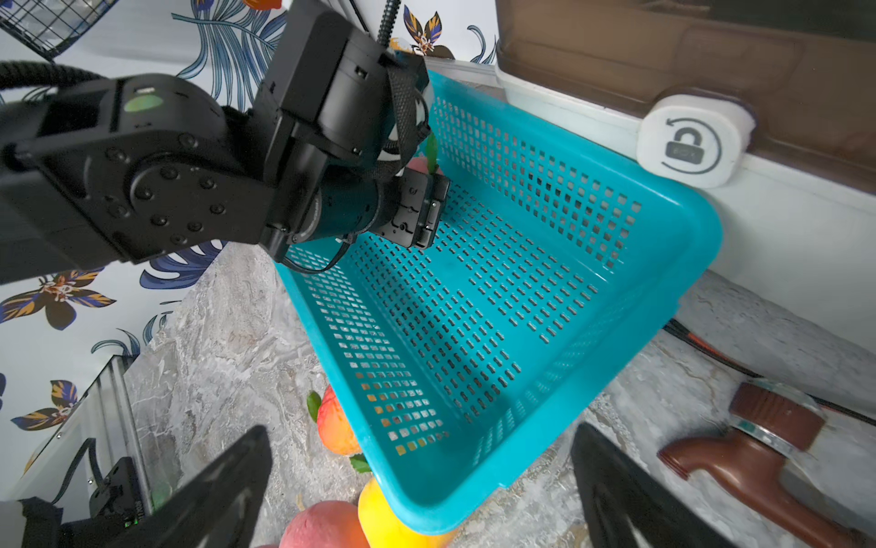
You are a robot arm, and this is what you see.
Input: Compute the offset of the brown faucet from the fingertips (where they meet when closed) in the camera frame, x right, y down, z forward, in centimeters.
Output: (21.4, 3.7, 9.1)
